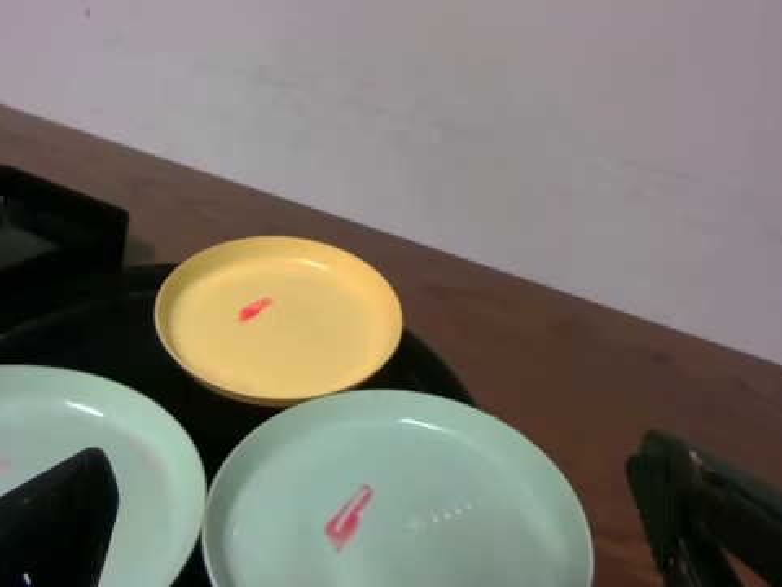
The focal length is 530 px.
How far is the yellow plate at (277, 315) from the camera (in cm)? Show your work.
True span ~ 18.1 cm
Edges: (155, 321), (401, 321)
Span in the image = 401 - 155 = 246 px
Depth = focal length * true span / span in the image = 530 * 18.1 / 246 = 39.0 cm
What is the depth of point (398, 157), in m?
0.60
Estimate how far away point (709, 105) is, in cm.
48.0
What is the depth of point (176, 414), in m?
0.33
